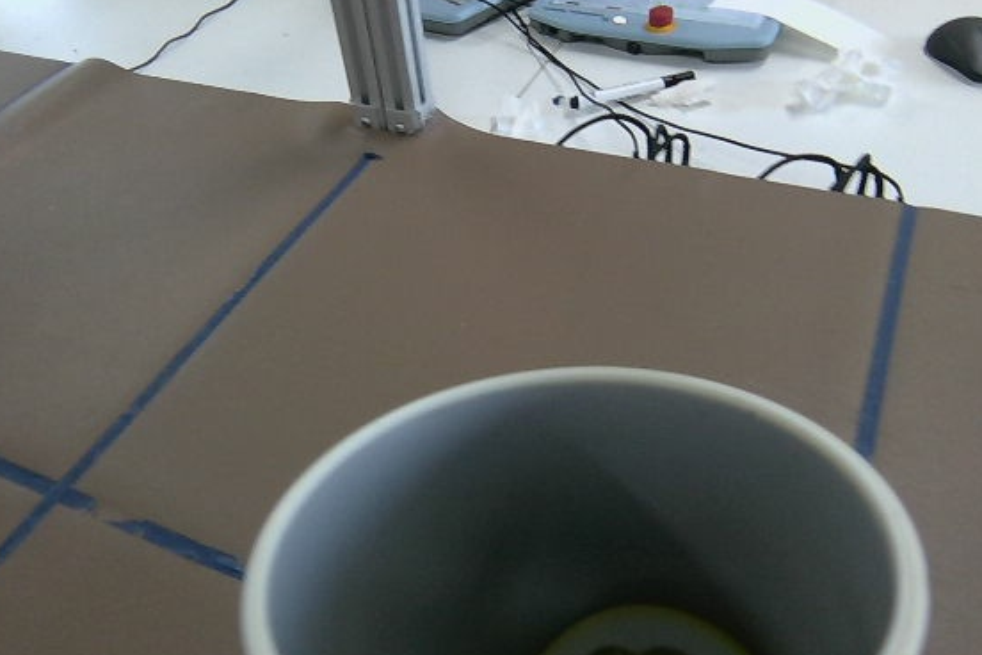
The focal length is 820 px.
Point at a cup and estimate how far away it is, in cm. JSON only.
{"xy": [511, 506], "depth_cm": 15.8}
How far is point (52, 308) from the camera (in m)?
0.572
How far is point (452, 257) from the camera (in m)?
0.573
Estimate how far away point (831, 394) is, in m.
0.457
